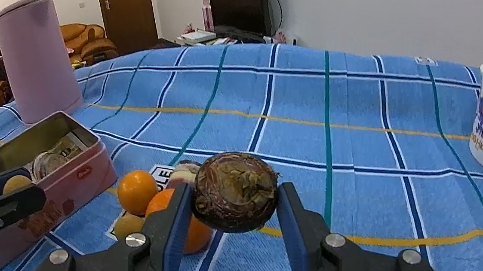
the dark brown wrinkled fruit @ <235, 191> width, estimated (meters) = 0.036
the blue checked cloth @ <358, 127> camera distance (meters) = 0.284
